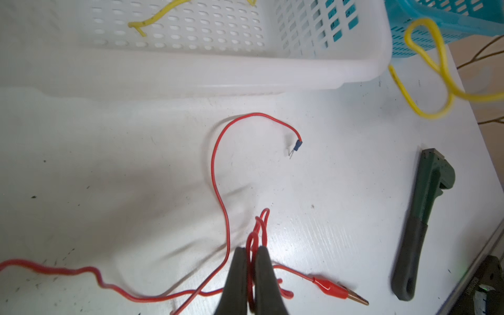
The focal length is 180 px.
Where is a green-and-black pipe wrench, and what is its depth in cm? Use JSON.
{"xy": [420, 218], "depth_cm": 25.9}
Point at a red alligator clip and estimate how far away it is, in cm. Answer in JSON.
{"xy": [331, 287], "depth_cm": 20.1}
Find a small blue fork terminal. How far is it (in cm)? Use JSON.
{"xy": [298, 143], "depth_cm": 21.1}
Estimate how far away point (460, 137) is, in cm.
36.0
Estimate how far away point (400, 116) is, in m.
0.299
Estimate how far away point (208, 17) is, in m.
0.192
